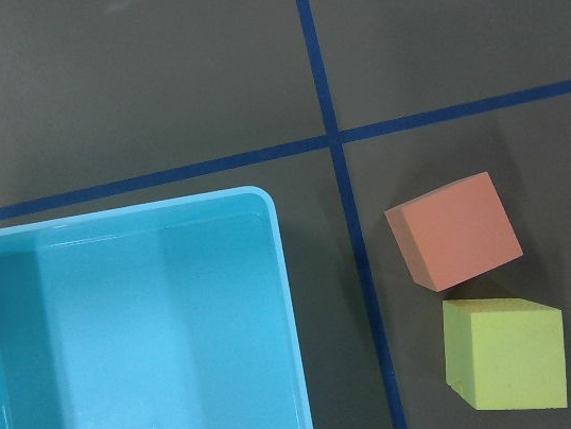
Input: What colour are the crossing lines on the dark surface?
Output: The crossing lines are dark blue.
Input: Where along the depth axis is the yellow cube at <503, 353>, counting from the camera in centimetres?
Output: 32.9 centimetres.
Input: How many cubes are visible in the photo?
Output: There are two cubes visible in the photo.
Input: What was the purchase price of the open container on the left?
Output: The price of the container cannot be determined from the photo.
